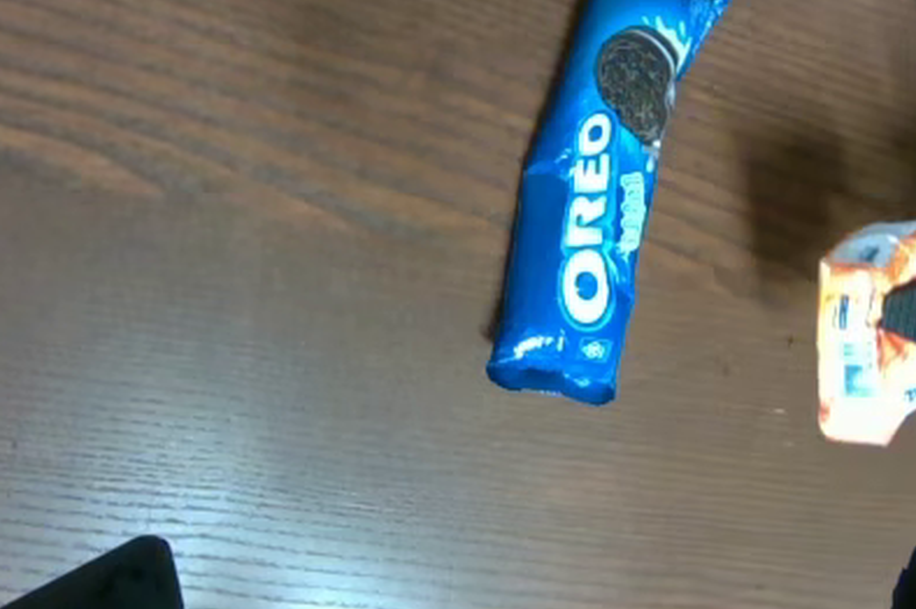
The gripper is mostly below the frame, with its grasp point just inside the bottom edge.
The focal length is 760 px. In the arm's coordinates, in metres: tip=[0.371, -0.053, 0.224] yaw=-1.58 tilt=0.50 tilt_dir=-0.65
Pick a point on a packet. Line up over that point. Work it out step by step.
Packet: pixel (607, 159)
Going straight down, the gripper lands at: (359, 363)
Offset right in the image ≈ 0.096 m
Offset up in the image ≈ 0.086 m
Image right, in the arm's axes = (cos(yaw), sin(yaw)) = (cos(-1.58), sin(-1.58)) = (-0.009, -1.000)
Image up, in the arm's axes = (-sin(yaw), cos(yaw)) = (1.000, -0.009)
Move = offset right × image right + offset up × image up = 0.096 × (-0.009, -1.000) + 0.086 × (1.000, -0.009) = (0.085, -0.097) m
Target = tip + move = (0.371, -0.053) + (0.085, -0.097) = (0.456, -0.150) m
Length of the move = √(0.085² + (-0.097)²) = 0.129 m
Lined up to begin with (within 0.02 m)? 0.129 ≥ 0.02, so no
